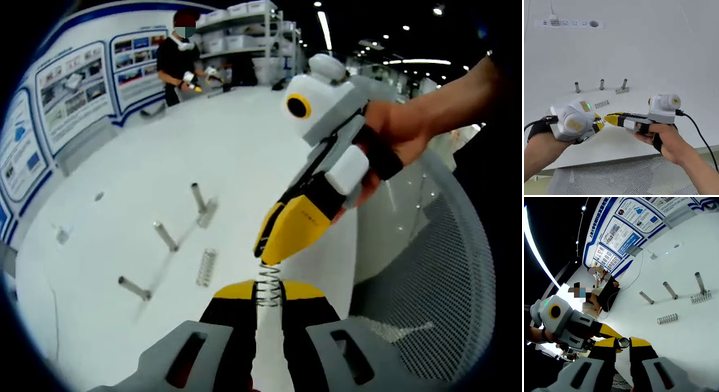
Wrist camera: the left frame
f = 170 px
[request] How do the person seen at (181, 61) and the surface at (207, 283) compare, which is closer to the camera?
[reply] The surface at (207, 283).
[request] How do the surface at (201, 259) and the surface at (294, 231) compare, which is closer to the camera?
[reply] The surface at (294, 231).
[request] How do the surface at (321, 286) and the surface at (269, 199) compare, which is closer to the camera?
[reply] The surface at (321, 286).
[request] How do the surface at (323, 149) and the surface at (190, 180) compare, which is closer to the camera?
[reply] The surface at (323, 149).
